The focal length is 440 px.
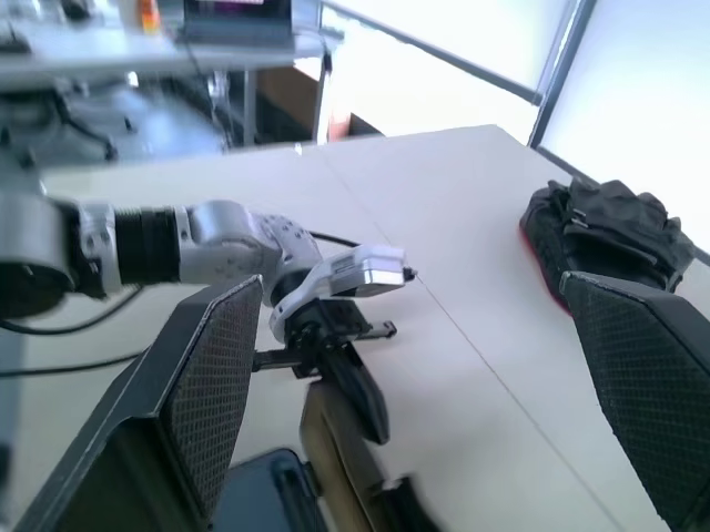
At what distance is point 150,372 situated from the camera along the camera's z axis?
0.063m

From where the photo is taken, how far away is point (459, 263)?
0.570 m

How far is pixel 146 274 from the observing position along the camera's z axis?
295 millimetres

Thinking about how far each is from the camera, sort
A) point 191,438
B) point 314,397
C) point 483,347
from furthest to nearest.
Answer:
point 483,347, point 314,397, point 191,438

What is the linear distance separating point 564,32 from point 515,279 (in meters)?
0.944

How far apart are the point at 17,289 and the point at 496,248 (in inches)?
21.04

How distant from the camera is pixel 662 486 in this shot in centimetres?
7.0

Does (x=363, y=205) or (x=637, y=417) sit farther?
(x=363, y=205)

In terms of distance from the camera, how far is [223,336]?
0.078m

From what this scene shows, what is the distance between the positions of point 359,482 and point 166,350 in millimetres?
208

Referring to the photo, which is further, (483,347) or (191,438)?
(483,347)

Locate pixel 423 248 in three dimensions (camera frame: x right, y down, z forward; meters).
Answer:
(0.098, -0.022, 0.582)

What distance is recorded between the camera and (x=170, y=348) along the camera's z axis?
6.7 cm

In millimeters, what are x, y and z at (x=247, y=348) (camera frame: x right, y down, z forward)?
(-21, 17, 92)

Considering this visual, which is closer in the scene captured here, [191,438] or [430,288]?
[191,438]

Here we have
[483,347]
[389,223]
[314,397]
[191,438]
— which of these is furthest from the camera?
[389,223]

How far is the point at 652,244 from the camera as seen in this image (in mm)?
525

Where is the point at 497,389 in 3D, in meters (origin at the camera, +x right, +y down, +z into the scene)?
(0.142, 0.119, 0.419)

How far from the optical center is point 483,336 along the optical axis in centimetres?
47.2

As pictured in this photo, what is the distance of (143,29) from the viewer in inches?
48.06

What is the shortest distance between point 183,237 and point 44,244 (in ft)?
0.260

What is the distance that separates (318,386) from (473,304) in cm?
28.3
